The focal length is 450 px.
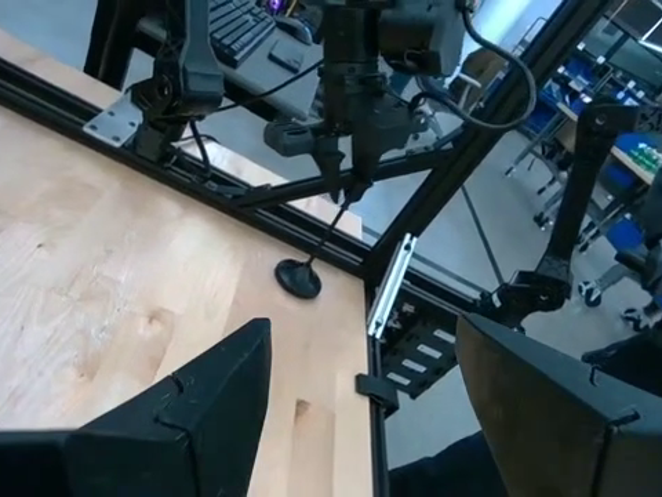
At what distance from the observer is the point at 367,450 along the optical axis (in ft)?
1.519

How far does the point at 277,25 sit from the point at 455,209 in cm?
313.5

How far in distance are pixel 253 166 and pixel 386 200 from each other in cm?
236.4

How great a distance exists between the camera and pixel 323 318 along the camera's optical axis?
1.905ft

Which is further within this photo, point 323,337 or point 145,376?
point 323,337

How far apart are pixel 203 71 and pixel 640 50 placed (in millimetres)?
5522

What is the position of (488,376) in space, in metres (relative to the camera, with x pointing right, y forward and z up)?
(0.032, 0.090, -0.026)

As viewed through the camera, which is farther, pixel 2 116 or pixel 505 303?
pixel 505 303

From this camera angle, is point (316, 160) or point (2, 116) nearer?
point (316, 160)

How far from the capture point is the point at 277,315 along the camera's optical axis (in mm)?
541

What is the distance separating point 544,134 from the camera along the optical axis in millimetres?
5689

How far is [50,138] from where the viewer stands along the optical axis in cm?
55.0

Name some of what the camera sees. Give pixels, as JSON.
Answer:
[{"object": "stem", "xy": [327, 234]}]

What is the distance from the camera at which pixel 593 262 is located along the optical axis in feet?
14.429

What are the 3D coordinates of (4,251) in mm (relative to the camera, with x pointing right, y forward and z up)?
(-306, 406, -3)

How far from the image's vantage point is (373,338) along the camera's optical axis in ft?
1.985

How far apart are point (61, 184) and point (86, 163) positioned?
0.192 feet

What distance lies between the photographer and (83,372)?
0.367 meters
